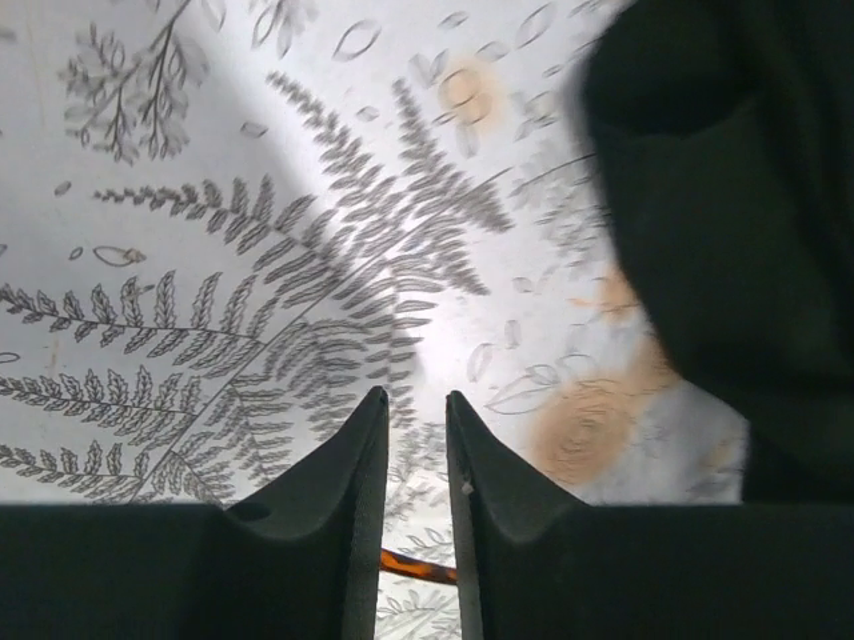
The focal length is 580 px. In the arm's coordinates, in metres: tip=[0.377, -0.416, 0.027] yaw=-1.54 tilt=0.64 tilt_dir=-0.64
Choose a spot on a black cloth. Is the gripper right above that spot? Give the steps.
Black cloth: at (787, 123)
Going straight down, the gripper lands at: (397, 374)
Gap right in the image ≈ 0.111 m
Gap up in the image ≈ 0.067 m
Image right, in the arm's axes = (cos(yaw), sin(yaw)) = (cos(-1.54), sin(-1.54)) = (0.031, -1.000)
Image up, in the arm's axes = (-sin(yaw), cos(yaw)) = (1.000, 0.031)
Move = gap right * image right + gap up * image up = 0.111 * (0.031, -1.000) + 0.067 * (1.000, 0.031) = (0.070, -0.109) m
Goal = tip + move = (0.377, -0.416) + (0.070, -0.109) = (0.447, -0.525) m
Distance to move = sqrt(0.070^2 + (-0.109)^2) = 0.130 m
Lined up (within 0.02 m)? 0.130 >= 0.02, so no
